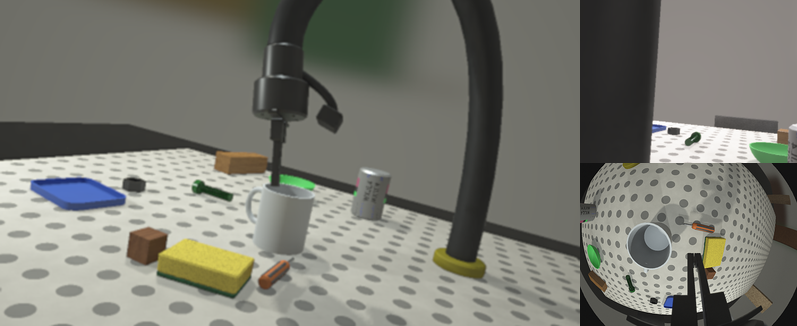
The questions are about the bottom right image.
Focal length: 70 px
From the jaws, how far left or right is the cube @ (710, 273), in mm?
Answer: That's 69 millimeters to the right.
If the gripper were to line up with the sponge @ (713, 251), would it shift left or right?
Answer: Looks like right.
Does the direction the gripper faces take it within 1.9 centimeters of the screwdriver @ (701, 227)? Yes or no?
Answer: No
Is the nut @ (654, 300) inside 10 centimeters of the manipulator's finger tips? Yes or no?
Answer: No
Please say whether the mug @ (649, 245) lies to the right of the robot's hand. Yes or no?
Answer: No
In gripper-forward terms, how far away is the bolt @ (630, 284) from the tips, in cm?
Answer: About 1.2 centimeters along the axis.
